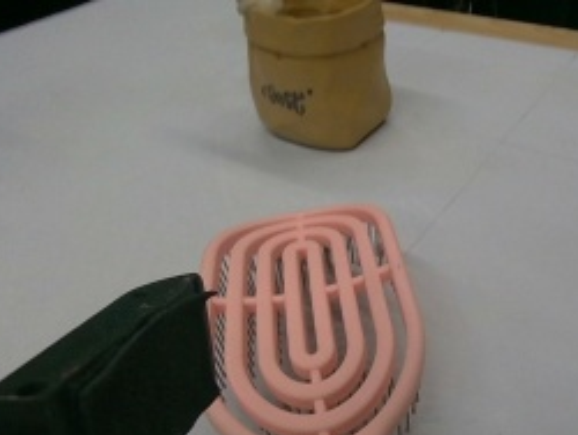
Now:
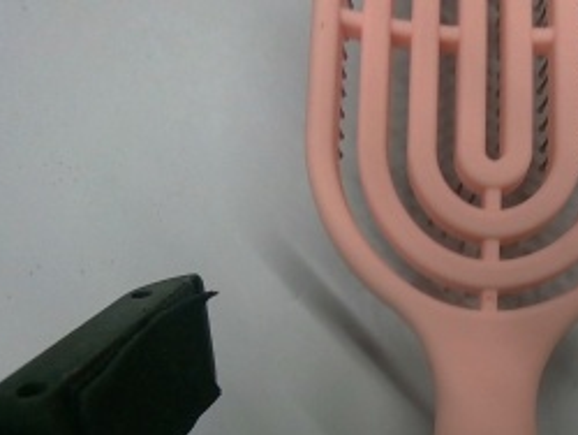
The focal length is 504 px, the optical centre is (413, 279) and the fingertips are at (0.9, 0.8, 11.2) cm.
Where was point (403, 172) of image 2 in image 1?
[258, 378]
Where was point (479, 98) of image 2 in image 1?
[299, 328]
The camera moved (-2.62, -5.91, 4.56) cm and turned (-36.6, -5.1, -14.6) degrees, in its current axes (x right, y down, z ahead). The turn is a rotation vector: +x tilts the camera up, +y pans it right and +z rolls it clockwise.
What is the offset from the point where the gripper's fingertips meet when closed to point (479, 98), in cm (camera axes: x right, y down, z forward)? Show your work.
Same point in image 1: (299, 328)
Lens distortion: small
With the camera's turn undone = (299, 328) rotated by (36.6, 5.1, 14.6) degrees = (367, -51)
Parallax in y = -51 - 98 = -149 px
Pixels from centre = -51 - 279 = -330 px
Depth = (focal length * move down - pixels from centre * move ahead) / parallax = (504 * (-5.91) - (-330) * 4.56) / (-149) = (-2978.64 - (-1504.8)) / (-149) = -1473.84 / (-149) = 9.9 cm
Right of the camera = (x - centre x) * depth / focal length = (479 - 413) * 9.9 / 504 = 1.3 cm
Down from the camera = (y - centre y) * depth / focal length = (98 - 279) * 9.9 / 504 = -3.6 cm
From the fingertips = (right, down, depth) - fingertips = (1.3, -3.6, 9.9) - (0.9, 0.8, 11.2) = (0.4, -4.4, -1.3) cm
Between the fingers? no
